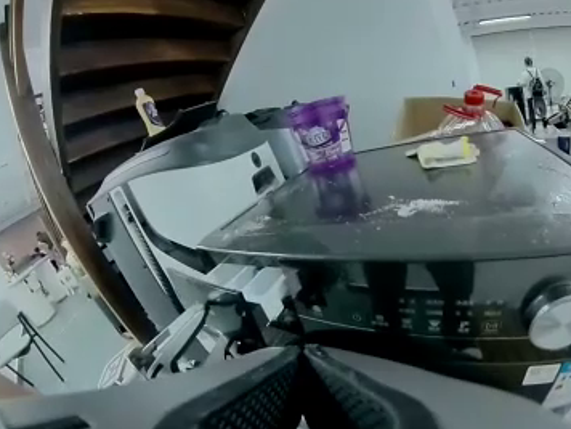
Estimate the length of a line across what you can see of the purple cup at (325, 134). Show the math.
True size ≈ 12.7 cm
Endpoints: (300, 140), (349, 130)
Size in the image = √((349 − 300)² + (140 − 130)²) = 50 px
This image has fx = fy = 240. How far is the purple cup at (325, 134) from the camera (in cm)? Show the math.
Distance from the camera = focal length × true size ÷ size in the image = 240 × 12.7 ÷ 50 = 61.0 cm
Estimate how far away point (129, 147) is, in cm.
147.1
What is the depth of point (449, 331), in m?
0.21
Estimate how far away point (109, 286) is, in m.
1.25
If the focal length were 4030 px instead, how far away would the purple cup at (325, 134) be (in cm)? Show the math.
Distance from the camera = focal length × true size ÷ size in the image = 4030 × 12.7 ÷ 50 = 1023.6 cm
